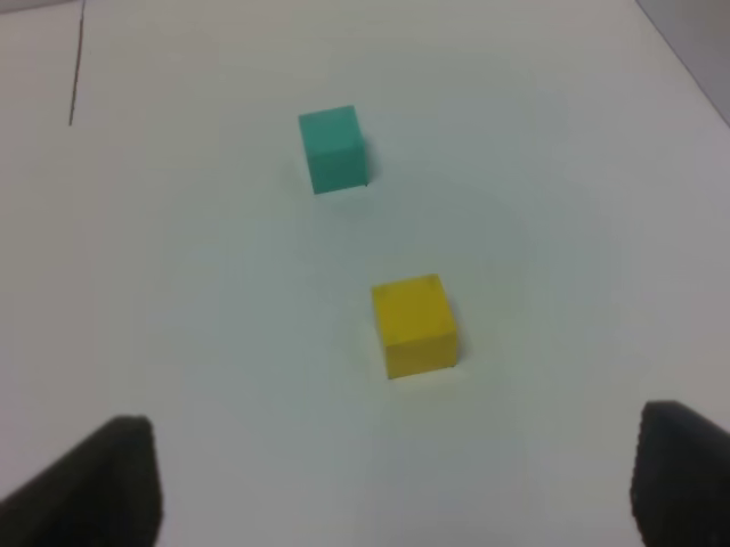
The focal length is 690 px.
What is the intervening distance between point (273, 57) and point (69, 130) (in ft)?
0.578

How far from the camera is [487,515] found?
0.346 metres

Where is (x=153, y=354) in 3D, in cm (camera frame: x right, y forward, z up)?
(-12.7, 41.4, -4.8)

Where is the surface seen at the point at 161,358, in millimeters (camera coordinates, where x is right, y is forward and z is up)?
(-122, 412, -50)

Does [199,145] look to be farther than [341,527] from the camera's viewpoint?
Yes

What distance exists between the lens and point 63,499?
0.292 ft

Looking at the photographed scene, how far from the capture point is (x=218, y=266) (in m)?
0.455

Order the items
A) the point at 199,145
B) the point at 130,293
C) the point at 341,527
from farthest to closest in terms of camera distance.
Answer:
the point at 199,145, the point at 130,293, the point at 341,527

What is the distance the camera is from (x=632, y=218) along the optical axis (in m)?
0.465

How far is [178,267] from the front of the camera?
17.93 inches

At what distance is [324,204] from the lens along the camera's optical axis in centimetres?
48.6

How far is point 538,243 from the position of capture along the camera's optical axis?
45.4 centimetres

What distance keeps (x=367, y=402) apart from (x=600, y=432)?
4.91 inches

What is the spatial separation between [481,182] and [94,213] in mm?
273

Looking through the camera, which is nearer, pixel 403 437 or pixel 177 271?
pixel 403 437

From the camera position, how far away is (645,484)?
0.115 meters

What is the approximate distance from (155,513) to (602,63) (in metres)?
0.551

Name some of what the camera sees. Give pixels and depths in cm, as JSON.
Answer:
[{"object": "small loose yellow cube", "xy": [413, 326], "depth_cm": 37.1}]
